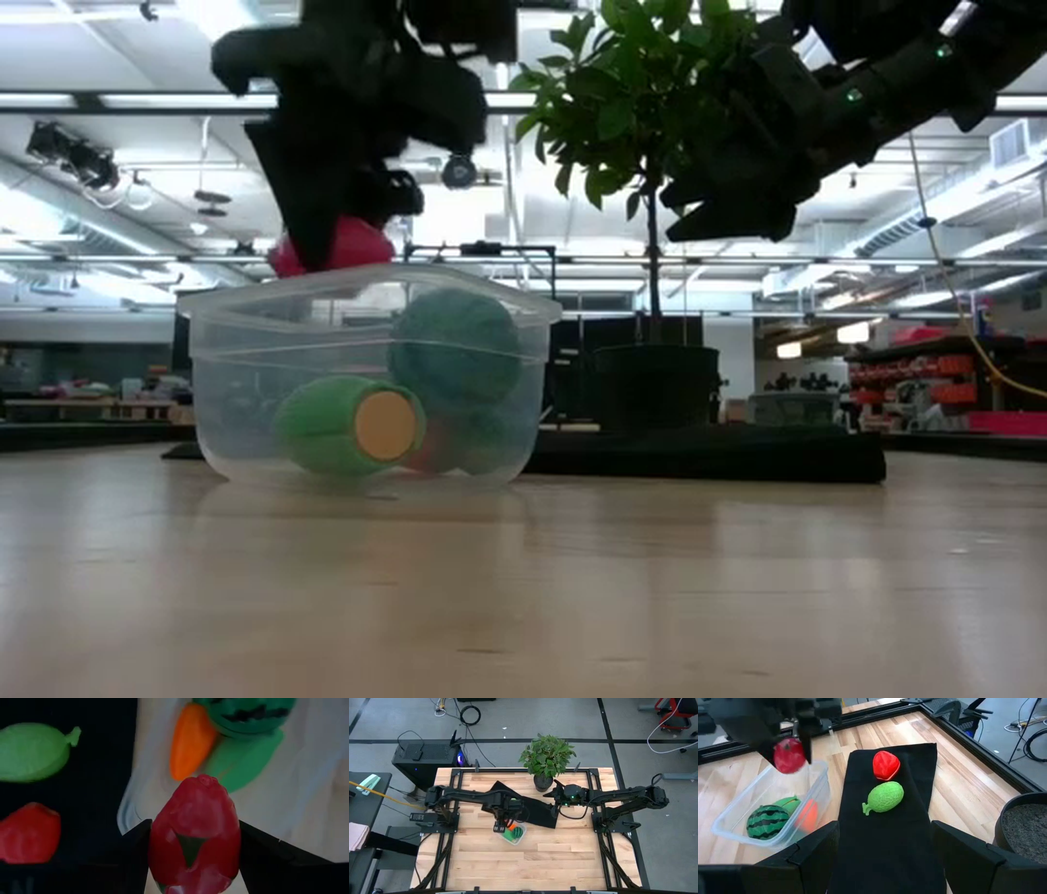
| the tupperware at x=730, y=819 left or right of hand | left |
